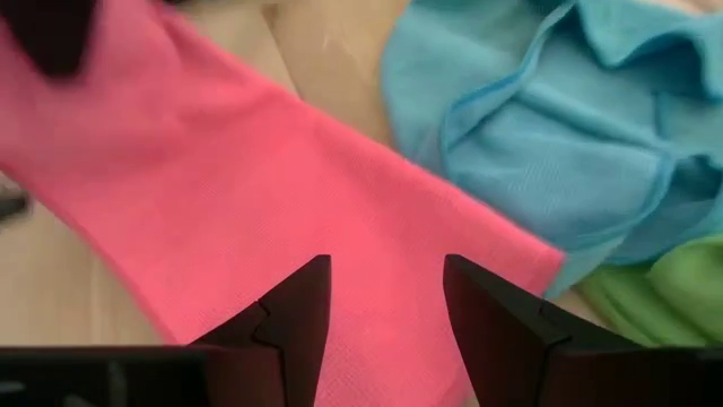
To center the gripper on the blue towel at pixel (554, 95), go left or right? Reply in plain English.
Hmm, right.
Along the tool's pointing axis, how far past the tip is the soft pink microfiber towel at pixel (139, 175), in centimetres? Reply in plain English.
About 9.3 centimeters, forward only.
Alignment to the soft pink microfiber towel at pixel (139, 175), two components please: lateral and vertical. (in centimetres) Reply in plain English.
12.9 centimeters to the left and 0.2 centimeters up should do it.
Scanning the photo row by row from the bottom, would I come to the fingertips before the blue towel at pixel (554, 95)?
Yes.
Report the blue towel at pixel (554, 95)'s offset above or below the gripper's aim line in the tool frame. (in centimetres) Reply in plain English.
Estimate: 4.3 centimeters up.
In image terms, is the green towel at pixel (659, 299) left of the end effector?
no
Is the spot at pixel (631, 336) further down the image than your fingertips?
Yes.
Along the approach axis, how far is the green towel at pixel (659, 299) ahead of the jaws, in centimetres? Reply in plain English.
Estimated 2.3 centimeters.
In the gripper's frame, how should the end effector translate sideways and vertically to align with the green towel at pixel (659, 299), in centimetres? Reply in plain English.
The alignment correction needed for the green towel at pixel (659, 299) in the tool frame is 10.6 centimeters to the right and 2.7 centimeters down.
